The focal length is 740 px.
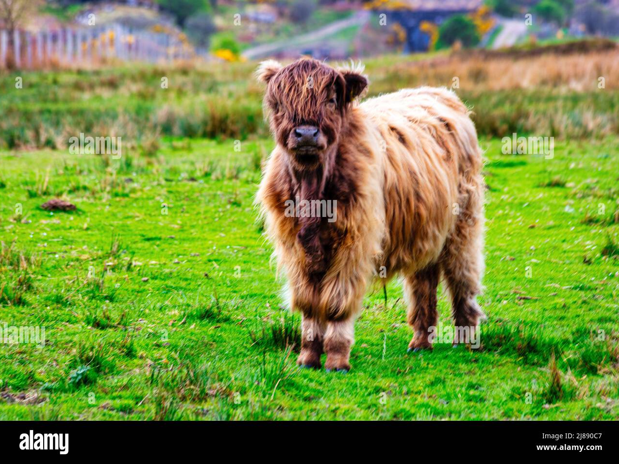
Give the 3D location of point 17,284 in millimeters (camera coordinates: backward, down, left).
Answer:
(-5957, 419, 2344)

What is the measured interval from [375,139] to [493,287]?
2.46 meters

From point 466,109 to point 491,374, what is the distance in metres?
2.41

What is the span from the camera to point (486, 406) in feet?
14.4

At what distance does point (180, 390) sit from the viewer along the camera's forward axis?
13.9ft

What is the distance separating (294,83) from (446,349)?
2.29m

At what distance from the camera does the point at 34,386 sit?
14.3 feet

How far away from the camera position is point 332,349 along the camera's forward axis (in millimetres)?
4859

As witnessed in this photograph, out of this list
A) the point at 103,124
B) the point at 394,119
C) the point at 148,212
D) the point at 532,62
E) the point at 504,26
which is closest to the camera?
the point at 394,119

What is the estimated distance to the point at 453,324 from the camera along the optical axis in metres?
5.77

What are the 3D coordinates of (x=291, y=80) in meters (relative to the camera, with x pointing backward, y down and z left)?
(-4.73, -0.97, 0.11)

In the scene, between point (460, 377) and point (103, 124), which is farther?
point (103, 124)

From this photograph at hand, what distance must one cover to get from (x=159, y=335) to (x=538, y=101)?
41.1ft

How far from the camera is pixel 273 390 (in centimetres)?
434

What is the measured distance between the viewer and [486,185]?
980 cm

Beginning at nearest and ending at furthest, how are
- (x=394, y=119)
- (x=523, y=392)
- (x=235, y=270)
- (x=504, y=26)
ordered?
(x=523, y=392) < (x=394, y=119) < (x=235, y=270) < (x=504, y=26)

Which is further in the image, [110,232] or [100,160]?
[100,160]

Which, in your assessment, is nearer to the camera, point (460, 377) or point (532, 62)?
point (460, 377)

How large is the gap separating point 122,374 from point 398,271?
2.04m

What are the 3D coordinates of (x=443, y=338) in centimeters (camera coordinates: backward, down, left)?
(-568, 81, -103)

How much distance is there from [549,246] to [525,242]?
27 cm

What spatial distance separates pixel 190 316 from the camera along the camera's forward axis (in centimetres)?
582

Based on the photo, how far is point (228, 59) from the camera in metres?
40.4
